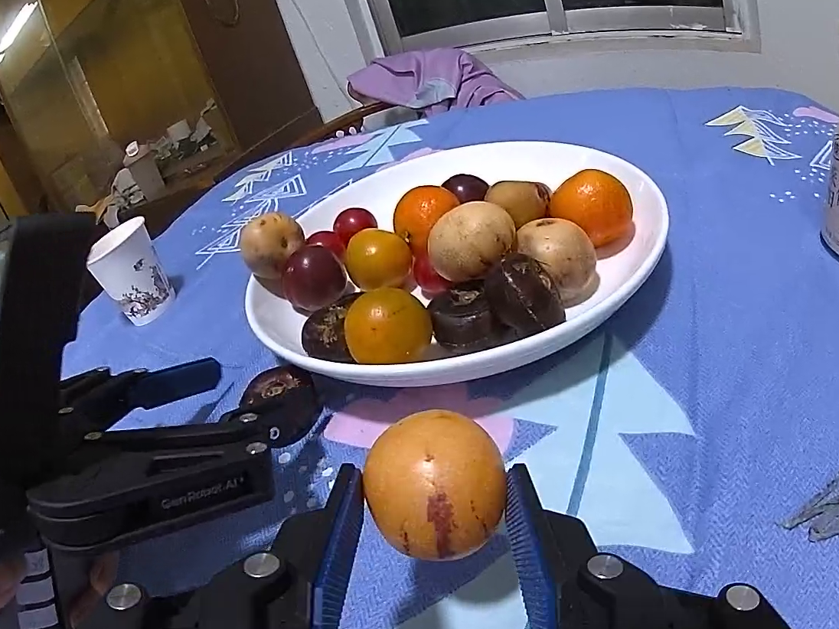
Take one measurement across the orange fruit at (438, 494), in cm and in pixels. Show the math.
Physical size ≈ 3.9 cm
Edges: (415, 413), (457, 558)
Size in pixels = √((457 − 415)² + (558 − 413)²) = 151 px
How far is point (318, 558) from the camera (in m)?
0.08
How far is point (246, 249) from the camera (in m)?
0.26
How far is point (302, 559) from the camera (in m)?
0.08
